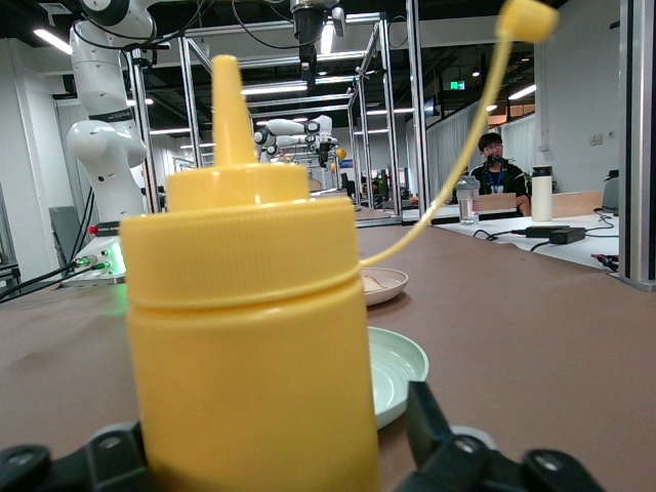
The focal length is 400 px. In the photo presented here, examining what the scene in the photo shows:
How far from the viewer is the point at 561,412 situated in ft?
0.92

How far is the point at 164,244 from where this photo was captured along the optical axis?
72 mm

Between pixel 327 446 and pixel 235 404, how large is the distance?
2.4 cm

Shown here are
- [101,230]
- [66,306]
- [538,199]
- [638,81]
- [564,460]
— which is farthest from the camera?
[538,199]

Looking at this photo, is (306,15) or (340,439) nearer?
(340,439)

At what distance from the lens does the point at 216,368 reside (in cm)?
7.4

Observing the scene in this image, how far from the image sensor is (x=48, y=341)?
21.46 inches

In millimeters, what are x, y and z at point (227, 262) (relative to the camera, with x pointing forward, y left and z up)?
(72, 19, -3)

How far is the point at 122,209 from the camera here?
1006mm

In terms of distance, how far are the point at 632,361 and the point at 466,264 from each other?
47.2 cm

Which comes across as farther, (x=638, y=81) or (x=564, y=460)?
(x=638, y=81)

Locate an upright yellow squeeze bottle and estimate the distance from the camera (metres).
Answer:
(250, 338), 0.073 metres

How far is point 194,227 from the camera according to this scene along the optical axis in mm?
71

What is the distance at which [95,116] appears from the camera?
1008mm

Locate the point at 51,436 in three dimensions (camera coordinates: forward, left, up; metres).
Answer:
(0.306, 0.217, -0.147)

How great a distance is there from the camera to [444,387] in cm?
32.7

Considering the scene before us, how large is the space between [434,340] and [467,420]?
0.15 m

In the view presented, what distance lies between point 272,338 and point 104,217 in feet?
3.60
